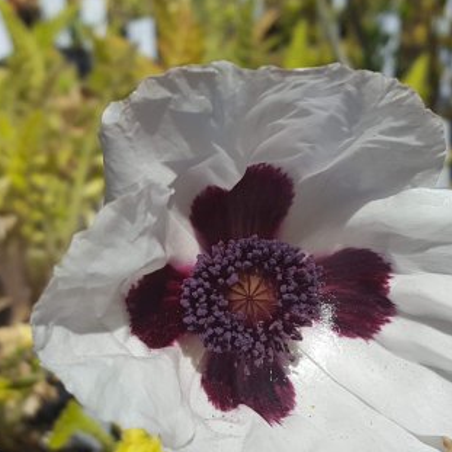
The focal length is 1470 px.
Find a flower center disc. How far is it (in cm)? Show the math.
Location: (250, 298)
Edge pixels: (182, 314), (320, 279)
Size in the image = √((320 − 182)² + (314 − 279)²) = 142 px
True size ≈ 3.2 cm
Depth = focal length × true size ÷ size in the image = 1470 × 3.2 ÷ 142 = 33.1 cm
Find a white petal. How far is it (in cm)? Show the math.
Location: (276, 130)
Edge pixels: (102, 130), (442, 141)
Size in the image = √((442 − 102)² + (141 − 130)²) = 340 px
True size ≈ 7.0 cm
Depth = focal length × true size ÷ size in the image = 1470 × 7.0 ÷ 340 = 30.3 cm
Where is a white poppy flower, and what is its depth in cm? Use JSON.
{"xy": [304, 294], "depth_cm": 33.5}
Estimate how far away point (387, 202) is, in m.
0.32
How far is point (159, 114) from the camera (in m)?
0.29
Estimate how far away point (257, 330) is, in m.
0.33
